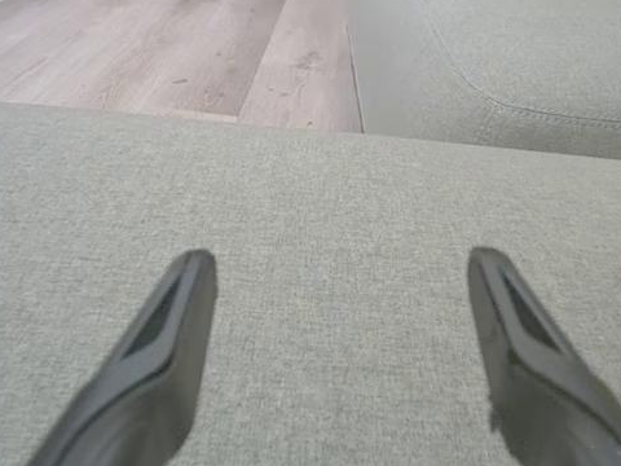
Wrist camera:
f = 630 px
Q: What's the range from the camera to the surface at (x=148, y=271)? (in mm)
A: Roughly 235 mm from the viewpoint.
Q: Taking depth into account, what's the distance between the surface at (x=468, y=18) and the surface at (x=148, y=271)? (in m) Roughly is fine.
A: They're about 0.58 m apart.
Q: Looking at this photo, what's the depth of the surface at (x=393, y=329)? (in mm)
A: It's roughly 215 mm from the lens.
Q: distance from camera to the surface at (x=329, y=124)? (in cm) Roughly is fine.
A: 122 cm, roughly.
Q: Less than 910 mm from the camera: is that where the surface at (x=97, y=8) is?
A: No.
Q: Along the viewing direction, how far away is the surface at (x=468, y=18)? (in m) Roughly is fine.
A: It's roughly 0.70 m from the lens.
